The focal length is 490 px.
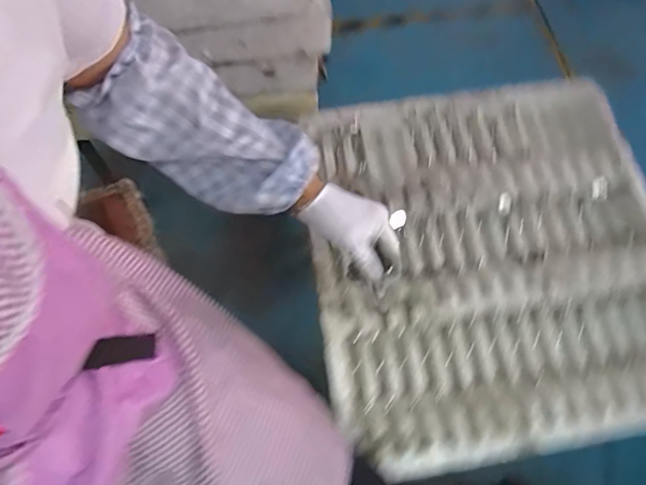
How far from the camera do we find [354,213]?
497 millimetres

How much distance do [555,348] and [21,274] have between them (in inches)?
26.83

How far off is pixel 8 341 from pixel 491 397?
59.2 cm

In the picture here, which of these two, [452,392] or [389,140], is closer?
[452,392]

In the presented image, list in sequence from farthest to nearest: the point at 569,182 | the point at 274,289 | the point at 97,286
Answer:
the point at 274,289
the point at 569,182
the point at 97,286

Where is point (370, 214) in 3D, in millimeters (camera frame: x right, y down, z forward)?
(49, -30, 502)

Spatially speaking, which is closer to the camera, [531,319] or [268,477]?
[268,477]

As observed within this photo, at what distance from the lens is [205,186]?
1.719ft

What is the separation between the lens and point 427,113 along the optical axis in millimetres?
839

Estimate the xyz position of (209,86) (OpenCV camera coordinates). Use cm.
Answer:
(-11.2, -15.5, 48.5)

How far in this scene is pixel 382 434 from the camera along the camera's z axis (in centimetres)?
65.4

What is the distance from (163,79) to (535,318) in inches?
23.52

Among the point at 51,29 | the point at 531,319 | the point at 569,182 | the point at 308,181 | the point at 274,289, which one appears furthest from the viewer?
the point at 274,289

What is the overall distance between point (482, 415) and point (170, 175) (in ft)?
1.61

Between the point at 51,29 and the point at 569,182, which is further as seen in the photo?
the point at 569,182

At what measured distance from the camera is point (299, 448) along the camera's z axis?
53.7cm

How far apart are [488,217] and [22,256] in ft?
2.15

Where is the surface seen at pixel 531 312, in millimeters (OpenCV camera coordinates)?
(312, 103, 724)

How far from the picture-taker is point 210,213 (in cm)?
133.5

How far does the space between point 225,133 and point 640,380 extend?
2.162 feet

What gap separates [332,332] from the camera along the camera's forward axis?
697mm

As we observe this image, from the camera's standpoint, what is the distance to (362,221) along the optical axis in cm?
49.4

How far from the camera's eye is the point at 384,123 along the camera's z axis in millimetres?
857
